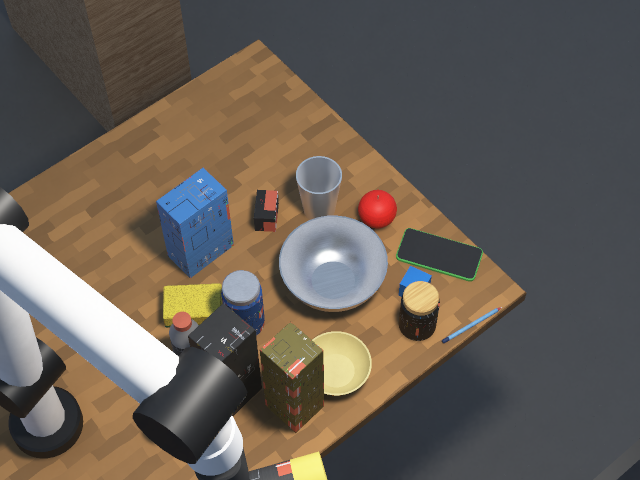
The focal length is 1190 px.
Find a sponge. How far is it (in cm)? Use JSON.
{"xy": [191, 301], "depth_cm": 203.3}
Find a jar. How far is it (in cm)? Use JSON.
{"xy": [419, 311], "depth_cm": 194.2}
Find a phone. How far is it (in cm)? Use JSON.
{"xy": [439, 254], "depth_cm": 211.1}
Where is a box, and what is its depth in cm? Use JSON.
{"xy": [196, 222], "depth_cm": 198.2}
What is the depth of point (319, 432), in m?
1.94
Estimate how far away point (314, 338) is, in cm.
199.6
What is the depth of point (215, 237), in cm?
206.4
